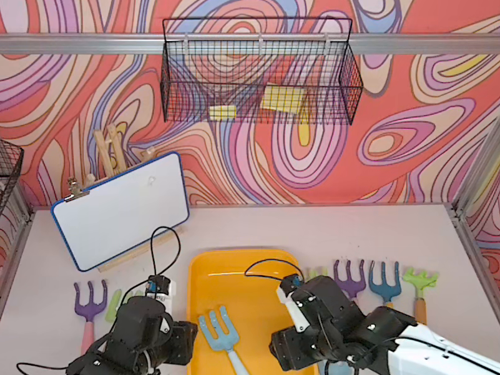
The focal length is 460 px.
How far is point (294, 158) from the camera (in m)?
1.16
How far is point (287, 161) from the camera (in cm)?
116.3
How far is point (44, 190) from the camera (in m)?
1.22
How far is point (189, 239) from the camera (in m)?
1.18
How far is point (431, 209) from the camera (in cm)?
125.4
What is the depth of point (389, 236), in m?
1.18
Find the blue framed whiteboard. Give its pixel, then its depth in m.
(91, 223), 0.928 m
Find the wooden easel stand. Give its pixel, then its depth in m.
(109, 156), 0.928 m
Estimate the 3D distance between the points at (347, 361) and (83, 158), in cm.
83.9
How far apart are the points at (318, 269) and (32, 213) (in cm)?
78.1
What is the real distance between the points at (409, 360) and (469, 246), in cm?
78.8
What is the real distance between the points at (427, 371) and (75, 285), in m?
0.78
